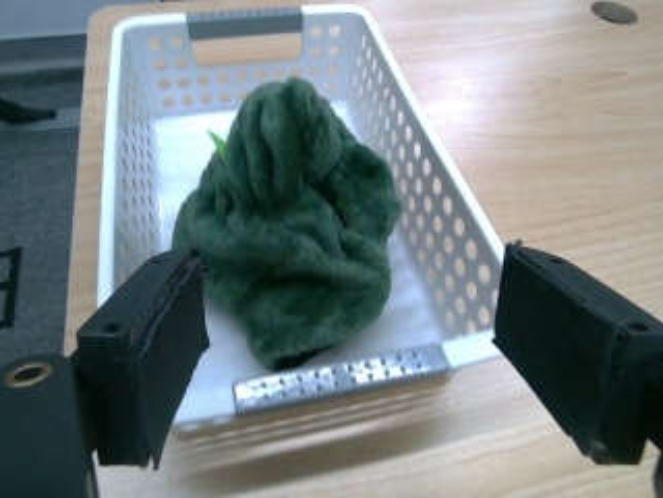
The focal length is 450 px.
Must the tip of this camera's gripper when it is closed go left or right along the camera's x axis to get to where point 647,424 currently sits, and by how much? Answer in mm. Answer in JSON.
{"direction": "right", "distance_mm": 46}

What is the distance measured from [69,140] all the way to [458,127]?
42.84 inches

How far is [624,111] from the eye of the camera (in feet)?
1.324

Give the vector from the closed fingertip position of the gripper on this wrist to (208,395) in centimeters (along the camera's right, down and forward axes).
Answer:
(-4.6, 4.4, 4.1)

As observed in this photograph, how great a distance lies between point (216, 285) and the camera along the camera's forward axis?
0.749 feet

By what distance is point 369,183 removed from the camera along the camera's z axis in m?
0.243

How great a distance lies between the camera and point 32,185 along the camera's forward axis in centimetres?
101.9

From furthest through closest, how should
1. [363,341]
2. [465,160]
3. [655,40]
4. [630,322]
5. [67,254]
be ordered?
[67,254]
[655,40]
[465,160]
[363,341]
[630,322]

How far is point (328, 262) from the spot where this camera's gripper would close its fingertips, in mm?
97

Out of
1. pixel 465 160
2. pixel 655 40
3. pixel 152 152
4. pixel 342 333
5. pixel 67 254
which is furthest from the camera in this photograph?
pixel 67 254

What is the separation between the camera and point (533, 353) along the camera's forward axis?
3.55 inches

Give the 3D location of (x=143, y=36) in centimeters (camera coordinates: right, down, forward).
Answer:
(-12.4, -14.1, 29.0)

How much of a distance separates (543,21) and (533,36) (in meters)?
0.035

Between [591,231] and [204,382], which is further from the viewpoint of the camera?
[591,231]

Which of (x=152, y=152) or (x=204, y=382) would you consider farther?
(x=152, y=152)

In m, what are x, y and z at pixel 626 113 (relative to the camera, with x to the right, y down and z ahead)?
(0.255, -0.118, 0.402)

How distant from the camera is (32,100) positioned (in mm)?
1179

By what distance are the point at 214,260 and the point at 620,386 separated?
184mm

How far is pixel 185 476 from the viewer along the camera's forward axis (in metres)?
0.205

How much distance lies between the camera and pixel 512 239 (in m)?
0.308

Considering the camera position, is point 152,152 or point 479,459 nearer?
point 479,459

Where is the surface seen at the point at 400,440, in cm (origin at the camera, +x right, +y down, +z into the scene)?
(3.4, 9.5, 22.5)

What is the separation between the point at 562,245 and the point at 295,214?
200mm

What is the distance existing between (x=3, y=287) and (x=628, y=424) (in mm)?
1071

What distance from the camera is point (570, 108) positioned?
0.398 m

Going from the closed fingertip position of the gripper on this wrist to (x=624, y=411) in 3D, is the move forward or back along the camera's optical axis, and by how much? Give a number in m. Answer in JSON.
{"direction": "back", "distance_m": 0.041}

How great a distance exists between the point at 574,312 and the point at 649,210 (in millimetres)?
320
